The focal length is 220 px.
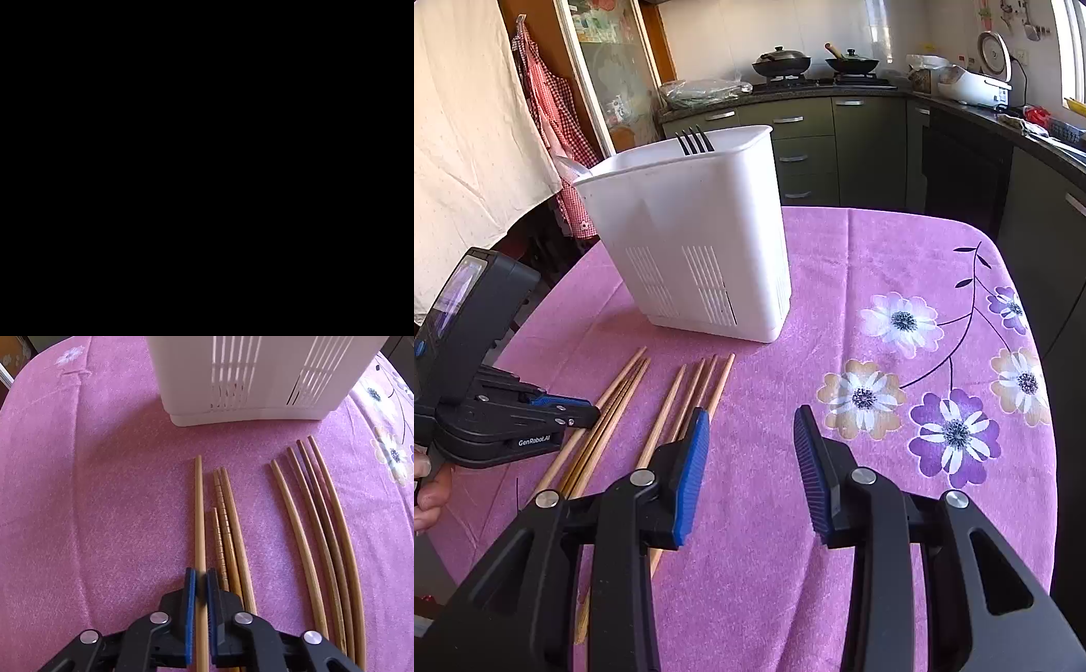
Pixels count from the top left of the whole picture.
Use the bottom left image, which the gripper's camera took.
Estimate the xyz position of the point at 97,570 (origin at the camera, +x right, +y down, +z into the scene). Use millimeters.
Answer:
(-71, 42, 126)

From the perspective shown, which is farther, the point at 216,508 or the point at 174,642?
the point at 216,508

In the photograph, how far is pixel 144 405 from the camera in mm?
165

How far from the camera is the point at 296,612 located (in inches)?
4.75

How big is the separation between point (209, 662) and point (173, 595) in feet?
0.204

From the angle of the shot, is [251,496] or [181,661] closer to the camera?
[181,661]

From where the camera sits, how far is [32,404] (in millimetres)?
174

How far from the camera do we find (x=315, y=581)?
0.402ft

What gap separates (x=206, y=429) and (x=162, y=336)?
0.083 meters

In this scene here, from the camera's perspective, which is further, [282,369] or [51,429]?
[51,429]

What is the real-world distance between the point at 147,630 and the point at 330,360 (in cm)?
16.2

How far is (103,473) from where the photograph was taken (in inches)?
5.76

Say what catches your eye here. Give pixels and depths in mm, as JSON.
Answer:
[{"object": "white slotted utensil holder", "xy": [259, 352], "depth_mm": 93}, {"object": "purple tablecloth", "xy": [74, 501], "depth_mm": 140}]

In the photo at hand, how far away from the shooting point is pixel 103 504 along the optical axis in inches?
5.50

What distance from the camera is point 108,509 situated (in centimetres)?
13.9

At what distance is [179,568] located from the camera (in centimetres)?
12.9

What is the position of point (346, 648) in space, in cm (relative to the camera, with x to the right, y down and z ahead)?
(10.2, 10.0, 11.0)

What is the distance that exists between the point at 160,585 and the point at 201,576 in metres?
0.027
